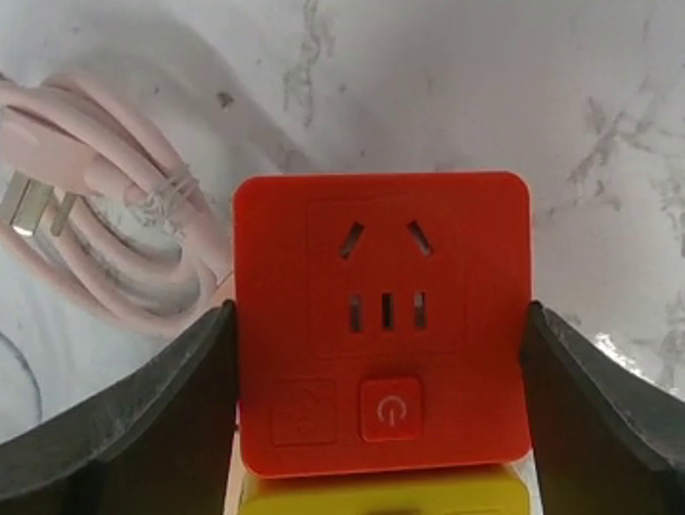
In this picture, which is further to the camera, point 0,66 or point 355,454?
point 0,66

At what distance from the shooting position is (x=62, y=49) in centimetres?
26.9

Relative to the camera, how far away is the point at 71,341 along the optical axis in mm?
316

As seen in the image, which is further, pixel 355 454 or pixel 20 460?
pixel 355 454

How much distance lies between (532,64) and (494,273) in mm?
89

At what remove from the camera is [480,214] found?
14.4 centimetres

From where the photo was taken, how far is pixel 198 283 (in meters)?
0.279

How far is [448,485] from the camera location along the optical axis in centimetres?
14.9

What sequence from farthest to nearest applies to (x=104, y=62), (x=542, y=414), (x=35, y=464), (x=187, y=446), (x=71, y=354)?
(x=71, y=354) → (x=104, y=62) → (x=542, y=414) → (x=187, y=446) → (x=35, y=464)

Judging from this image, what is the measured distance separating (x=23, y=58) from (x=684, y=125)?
0.227 m

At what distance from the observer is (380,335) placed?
14.6 cm

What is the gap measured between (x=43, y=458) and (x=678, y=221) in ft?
0.592

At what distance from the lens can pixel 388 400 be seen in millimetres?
146

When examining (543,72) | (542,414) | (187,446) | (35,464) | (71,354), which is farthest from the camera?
(71,354)

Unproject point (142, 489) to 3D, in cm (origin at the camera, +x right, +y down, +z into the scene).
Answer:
(-2.4, 2.7, 9.2)

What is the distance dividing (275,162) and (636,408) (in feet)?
0.580

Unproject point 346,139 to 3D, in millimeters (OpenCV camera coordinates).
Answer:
(1, -38, 238)

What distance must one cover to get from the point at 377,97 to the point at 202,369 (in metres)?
0.133

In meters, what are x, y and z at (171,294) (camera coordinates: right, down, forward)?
(-0.063, 0.014, 0.287)

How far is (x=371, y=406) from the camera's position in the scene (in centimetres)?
14.6

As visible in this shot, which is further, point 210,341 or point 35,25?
point 35,25

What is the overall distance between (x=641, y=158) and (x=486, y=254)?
8.7cm

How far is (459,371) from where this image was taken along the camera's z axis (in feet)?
0.481
